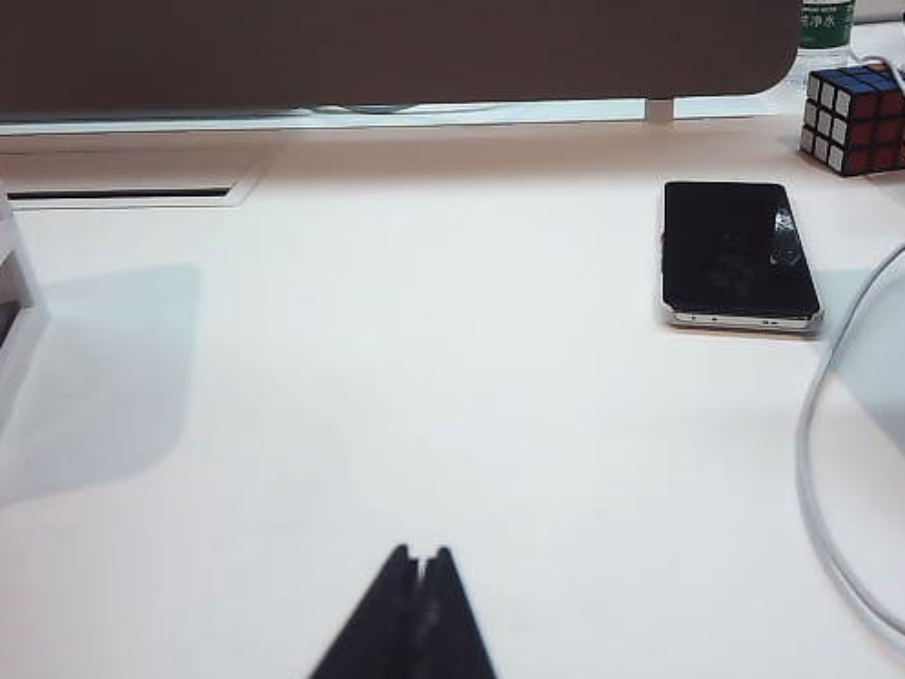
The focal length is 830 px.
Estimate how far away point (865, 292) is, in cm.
42.0
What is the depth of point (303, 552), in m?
0.291
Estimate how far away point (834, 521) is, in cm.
29.3
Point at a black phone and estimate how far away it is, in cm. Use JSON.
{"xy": [736, 272], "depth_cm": 42.7}
